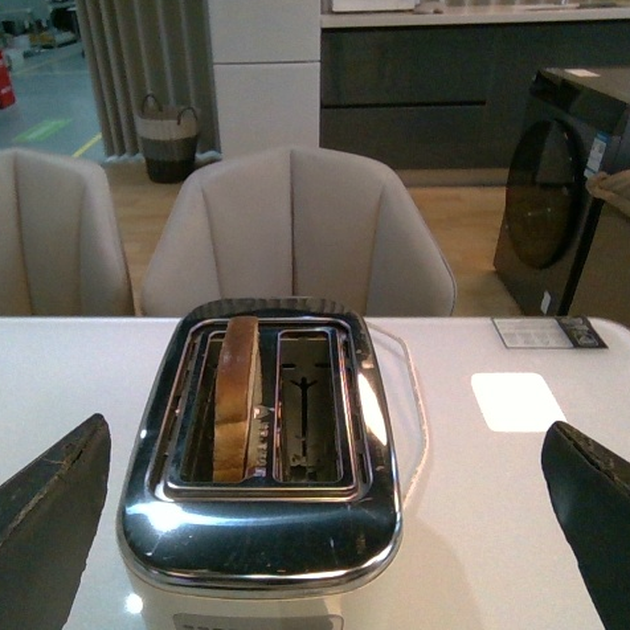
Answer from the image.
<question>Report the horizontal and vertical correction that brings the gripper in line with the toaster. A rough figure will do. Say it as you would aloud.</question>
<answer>left: two centimetres and down: fifteen centimetres</answer>
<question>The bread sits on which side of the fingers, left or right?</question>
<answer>left</answer>
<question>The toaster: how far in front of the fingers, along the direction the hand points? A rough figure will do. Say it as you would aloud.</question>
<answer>ten centimetres</answer>
